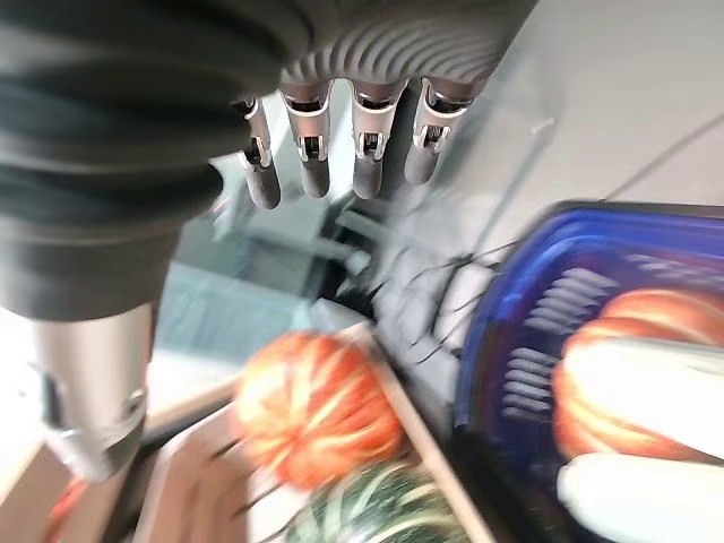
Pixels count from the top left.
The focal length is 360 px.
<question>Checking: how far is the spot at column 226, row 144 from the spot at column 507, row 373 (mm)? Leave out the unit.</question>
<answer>493</answer>
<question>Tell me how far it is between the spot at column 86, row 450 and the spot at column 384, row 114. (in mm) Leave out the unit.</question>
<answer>134</answer>
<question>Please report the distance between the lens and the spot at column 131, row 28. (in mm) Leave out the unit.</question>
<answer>40</answer>
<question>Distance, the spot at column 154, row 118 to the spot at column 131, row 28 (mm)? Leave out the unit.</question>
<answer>11</answer>
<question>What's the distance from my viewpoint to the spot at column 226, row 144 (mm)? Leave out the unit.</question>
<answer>63</answer>
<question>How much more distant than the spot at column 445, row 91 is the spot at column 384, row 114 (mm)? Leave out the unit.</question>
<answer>24</answer>
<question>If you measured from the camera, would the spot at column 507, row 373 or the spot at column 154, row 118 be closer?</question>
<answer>spot at column 154, row 118</answer>
